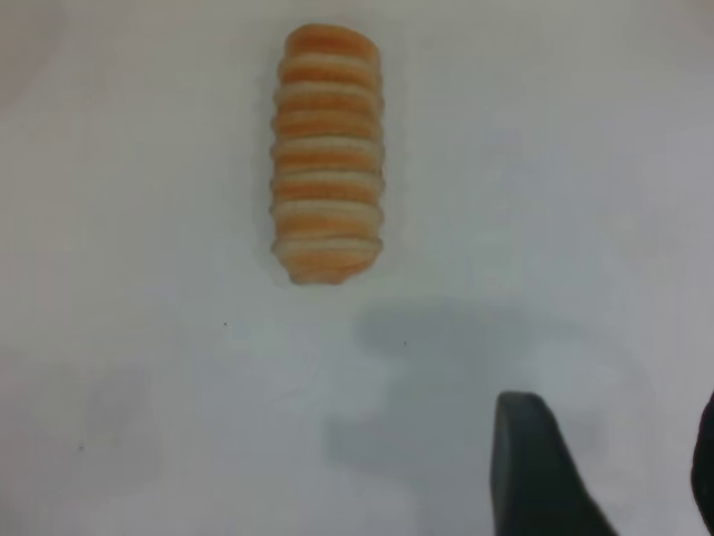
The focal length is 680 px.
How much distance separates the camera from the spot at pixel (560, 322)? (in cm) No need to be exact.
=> 40 cm from the camera.
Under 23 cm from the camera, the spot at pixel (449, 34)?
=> No
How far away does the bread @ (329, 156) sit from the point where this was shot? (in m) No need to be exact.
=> The bread @ (329, 156) sits about 0.37 m away.
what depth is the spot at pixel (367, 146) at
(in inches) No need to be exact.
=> Roughly 15 in.
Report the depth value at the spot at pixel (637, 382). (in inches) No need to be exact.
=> Maybe 16 in.
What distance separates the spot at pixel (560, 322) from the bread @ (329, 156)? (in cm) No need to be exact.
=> Estimated: 17 cm.
